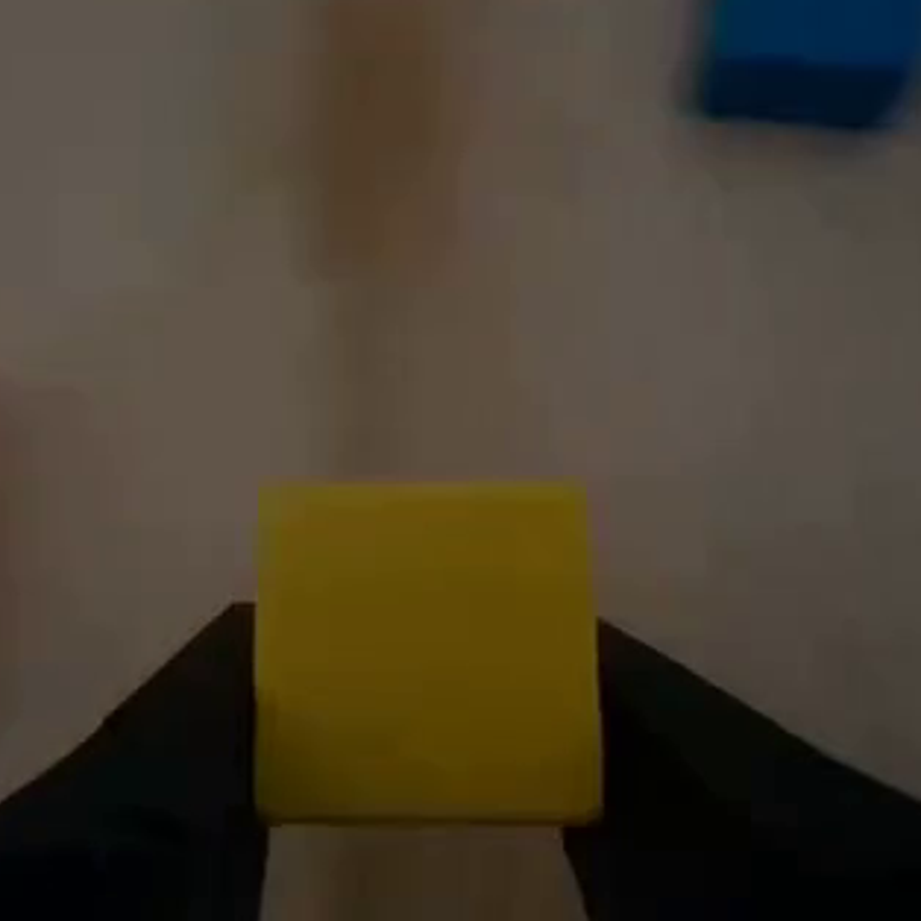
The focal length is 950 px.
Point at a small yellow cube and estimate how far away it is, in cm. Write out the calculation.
Pixel: (429, 717)
Edge pixels: (256, 654), (593, 654)
Apparent size = 593 - 256 = 337 px
True size ≈ 2.8 cm
Depth = focal length × true size / apparent size = 950 × 2.8 / 337 = 7.9 cm
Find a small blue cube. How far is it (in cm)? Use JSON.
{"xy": [813, 60], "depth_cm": 13.6}
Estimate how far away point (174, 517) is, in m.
0.15
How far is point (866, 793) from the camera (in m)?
0.07
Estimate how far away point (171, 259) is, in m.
0.16
